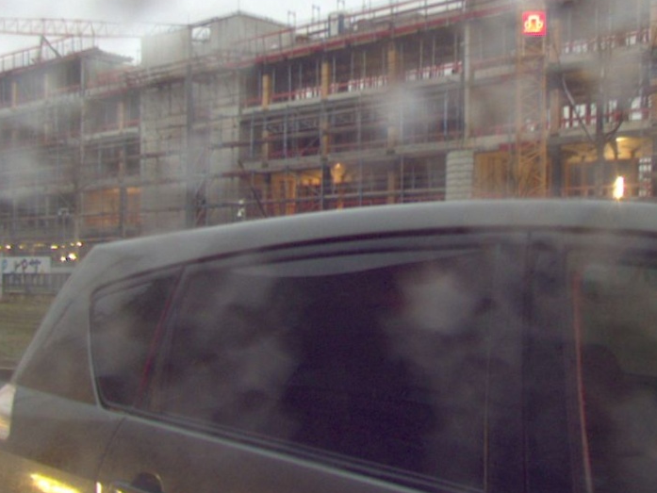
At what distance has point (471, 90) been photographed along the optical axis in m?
53.5

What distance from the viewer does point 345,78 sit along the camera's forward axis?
216 feet

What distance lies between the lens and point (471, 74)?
53755mm

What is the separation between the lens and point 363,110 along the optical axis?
2361 inches

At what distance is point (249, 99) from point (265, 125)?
3.72m

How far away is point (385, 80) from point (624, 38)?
47924 mm

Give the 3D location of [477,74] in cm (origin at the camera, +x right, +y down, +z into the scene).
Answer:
(833, -935, 5290)

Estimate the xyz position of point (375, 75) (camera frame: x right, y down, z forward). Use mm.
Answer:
(3351, -11808, 67076)

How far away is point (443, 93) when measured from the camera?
2150 inches

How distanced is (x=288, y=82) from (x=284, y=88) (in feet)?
1.98

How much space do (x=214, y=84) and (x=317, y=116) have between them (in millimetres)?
9489

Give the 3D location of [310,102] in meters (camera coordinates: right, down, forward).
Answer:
(-1.15, -9.14, 61.32)

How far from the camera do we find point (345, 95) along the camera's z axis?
59419 millimetres

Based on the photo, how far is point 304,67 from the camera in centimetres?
6435

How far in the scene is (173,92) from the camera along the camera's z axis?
231ft

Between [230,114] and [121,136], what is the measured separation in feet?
42.4

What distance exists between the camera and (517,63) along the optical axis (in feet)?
155
